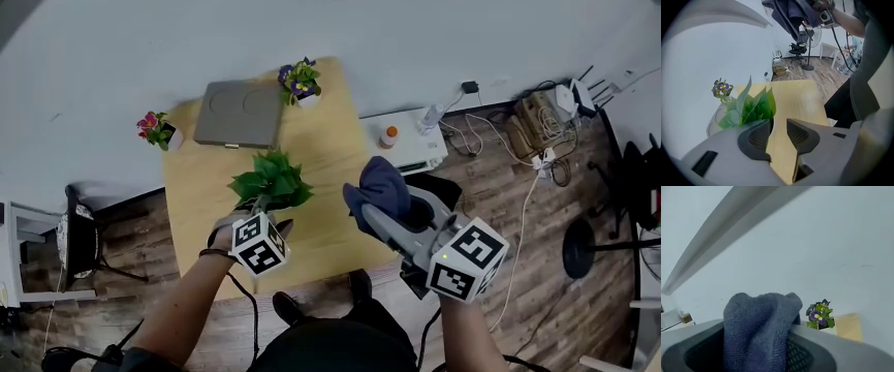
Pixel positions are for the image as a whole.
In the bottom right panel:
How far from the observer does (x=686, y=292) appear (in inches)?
52.55

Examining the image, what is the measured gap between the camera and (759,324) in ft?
0.30

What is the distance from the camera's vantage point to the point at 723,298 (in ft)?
3.05

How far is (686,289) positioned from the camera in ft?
4.26

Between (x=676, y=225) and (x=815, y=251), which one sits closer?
(x=815, y=251)

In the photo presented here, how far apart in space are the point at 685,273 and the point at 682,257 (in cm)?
43.9

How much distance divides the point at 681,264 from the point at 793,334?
1372 mm

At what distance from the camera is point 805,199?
0.46m

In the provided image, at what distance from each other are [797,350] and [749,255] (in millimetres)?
654

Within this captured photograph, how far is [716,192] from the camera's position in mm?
448

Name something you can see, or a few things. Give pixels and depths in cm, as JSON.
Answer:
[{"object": "cloth", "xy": [756, 339], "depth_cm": 9.0}]

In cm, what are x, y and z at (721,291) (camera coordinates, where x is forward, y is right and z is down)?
(91.8, -45.8, 11.1)

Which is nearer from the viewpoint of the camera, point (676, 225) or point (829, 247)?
point (829, 247)

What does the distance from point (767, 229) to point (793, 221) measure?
146 millimetres

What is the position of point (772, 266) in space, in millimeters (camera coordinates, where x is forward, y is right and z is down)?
(639, -29, -65)

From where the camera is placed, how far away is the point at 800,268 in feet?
1.89

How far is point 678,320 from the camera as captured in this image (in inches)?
62.04

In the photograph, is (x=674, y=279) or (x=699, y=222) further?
(x=674, y=279)
